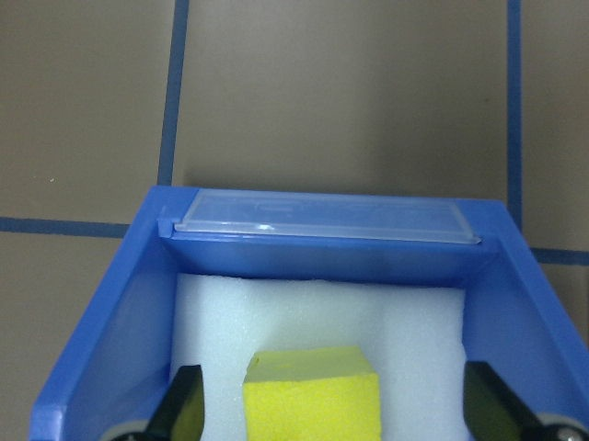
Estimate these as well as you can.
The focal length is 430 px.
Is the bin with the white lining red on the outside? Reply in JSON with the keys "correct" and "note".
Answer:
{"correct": false, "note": "The bin is blue, not red."}
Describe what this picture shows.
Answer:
A gripper's dark fingertips are on either side of a bright yellow-green block in a blue bin with a white lining, which sits on a tan surface with blue lines.
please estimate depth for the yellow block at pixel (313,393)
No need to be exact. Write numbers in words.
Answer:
Nineteen centimetres.
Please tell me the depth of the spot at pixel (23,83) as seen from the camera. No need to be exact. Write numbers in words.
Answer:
Thirty centimetres.
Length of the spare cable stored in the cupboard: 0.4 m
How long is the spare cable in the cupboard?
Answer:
The spare cable is 0.4 m long.
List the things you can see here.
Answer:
Block, bin, white lining, gripper fingers, lined surface
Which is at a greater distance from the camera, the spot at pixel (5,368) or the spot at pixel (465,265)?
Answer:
The spot at pixel (5,368).
